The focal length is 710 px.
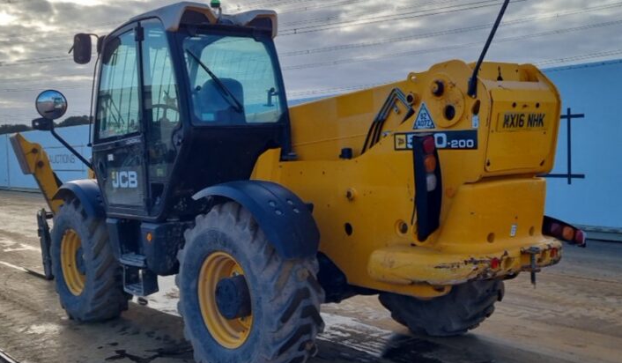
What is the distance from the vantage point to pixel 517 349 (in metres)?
5.41

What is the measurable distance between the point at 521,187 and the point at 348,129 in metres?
1.30

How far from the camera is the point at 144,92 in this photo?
5.76m

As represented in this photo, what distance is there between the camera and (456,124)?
14.2 feet

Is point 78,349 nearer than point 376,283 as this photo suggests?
No

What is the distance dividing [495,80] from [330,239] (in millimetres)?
1541

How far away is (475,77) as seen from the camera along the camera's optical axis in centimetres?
423

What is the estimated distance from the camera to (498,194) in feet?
14.4

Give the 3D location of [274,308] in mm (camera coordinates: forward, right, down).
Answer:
(4300, -222, 774)

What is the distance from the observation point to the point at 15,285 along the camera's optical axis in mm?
8411

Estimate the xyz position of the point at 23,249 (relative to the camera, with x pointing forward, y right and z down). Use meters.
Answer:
(11.64, -4.75, 1.13)

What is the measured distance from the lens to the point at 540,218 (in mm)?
4705

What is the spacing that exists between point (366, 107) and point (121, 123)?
236 cm

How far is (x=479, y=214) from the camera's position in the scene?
14.1ft

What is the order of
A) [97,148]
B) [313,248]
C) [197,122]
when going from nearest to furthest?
[313,248], [197,122], [97,148]

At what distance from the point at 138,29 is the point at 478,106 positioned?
9.67 feet

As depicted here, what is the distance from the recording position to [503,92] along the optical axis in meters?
4.30

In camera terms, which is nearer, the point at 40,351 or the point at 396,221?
the point at 396,221

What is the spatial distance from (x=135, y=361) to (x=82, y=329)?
4.16 feet

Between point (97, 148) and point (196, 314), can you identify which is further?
point (97, 148)

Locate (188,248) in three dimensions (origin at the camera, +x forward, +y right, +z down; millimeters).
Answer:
(4962, -857, 467)

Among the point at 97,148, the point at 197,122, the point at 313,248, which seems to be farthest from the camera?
the point at 97,148

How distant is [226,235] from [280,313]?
0.66 m
